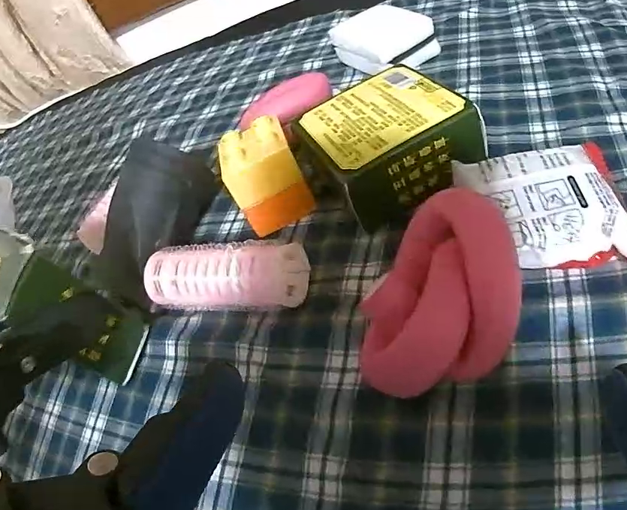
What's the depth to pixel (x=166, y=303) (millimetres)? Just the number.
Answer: 195
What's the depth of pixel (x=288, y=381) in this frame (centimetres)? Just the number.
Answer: 16.1
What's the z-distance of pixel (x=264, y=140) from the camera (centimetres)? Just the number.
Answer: 19.4
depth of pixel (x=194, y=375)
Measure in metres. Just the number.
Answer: 0.180
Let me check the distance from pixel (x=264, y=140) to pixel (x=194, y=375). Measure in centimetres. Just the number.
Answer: 10.1
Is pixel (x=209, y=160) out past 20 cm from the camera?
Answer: Yes
